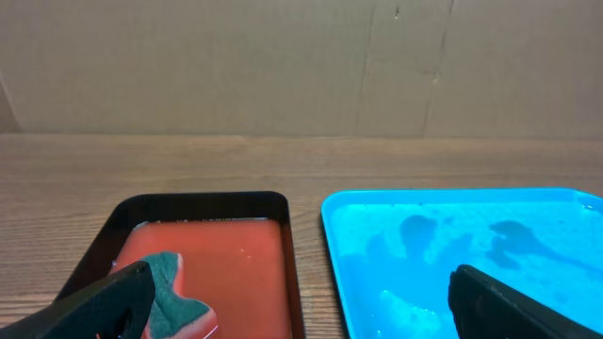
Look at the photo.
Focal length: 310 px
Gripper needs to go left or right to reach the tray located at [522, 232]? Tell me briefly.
To bring the tool in line with the tray located at [522, 232], nudge it right.
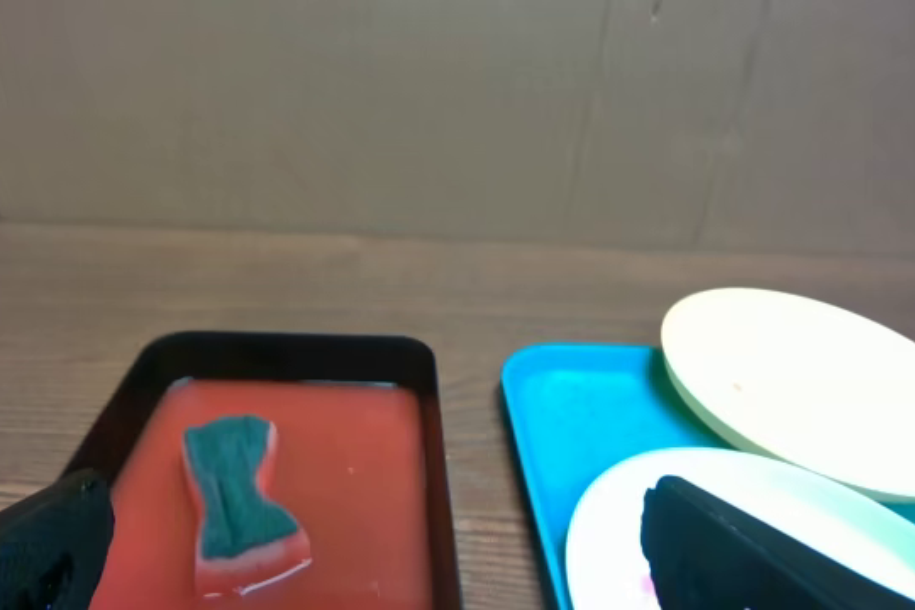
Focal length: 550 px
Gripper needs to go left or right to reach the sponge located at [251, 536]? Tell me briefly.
To bring the tool in line with the sponge located at [251, 536], nudge it left.
